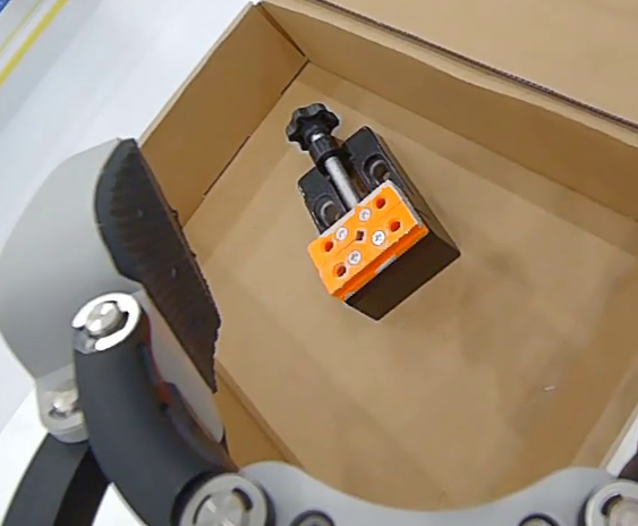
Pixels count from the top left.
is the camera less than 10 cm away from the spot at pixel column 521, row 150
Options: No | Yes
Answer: No
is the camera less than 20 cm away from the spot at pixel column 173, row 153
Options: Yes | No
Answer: No
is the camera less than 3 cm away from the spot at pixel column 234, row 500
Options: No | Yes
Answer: No
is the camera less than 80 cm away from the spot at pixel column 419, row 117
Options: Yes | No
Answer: Yes
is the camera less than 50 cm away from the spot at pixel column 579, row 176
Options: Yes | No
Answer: Yes
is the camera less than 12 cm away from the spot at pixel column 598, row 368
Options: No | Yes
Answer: No
